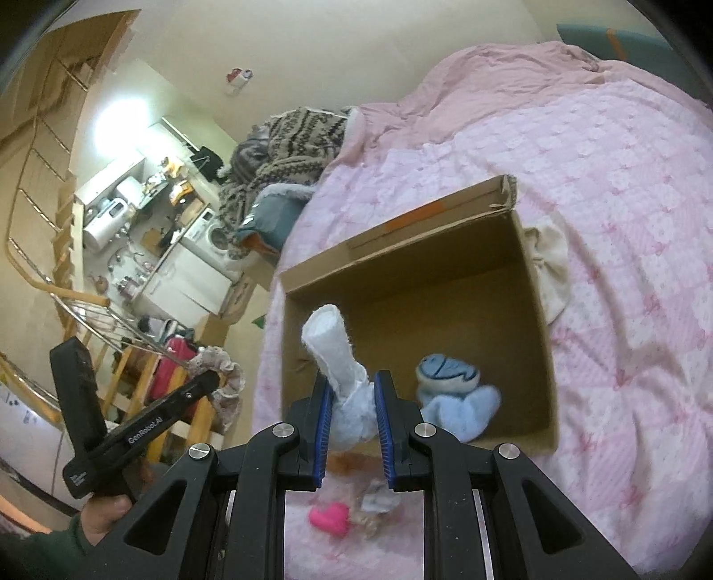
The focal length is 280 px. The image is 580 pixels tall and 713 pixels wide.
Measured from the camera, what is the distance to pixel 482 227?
205 mm

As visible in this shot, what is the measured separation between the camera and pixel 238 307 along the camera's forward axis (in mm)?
2390

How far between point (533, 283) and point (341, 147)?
0.954 metres

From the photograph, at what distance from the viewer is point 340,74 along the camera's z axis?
115.4cm

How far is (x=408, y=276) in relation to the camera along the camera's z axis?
0.300 metres

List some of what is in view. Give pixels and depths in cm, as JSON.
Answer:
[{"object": "pink heart toy", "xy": [330, 520], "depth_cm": 24.1}, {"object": "white sock", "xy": [339, 357], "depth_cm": 10.6}, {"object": "blue plush toy", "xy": [450, 393], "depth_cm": 23.5}]

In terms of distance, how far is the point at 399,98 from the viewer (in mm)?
1233

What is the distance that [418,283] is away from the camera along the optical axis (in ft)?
1.044

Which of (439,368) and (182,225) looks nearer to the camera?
(439,368)

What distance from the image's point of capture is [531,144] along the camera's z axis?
0.423 m

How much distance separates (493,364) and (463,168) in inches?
19.01

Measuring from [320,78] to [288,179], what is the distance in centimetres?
106.4

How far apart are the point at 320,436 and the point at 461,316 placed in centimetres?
25.3

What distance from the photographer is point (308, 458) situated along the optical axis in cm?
7.0

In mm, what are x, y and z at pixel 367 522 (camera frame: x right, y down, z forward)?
(13, 219, 219)

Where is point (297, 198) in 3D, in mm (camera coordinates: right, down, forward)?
(-167, -325, 752)

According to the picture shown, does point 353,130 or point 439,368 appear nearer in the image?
point 439,368

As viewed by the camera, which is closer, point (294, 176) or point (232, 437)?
point (294, 176)
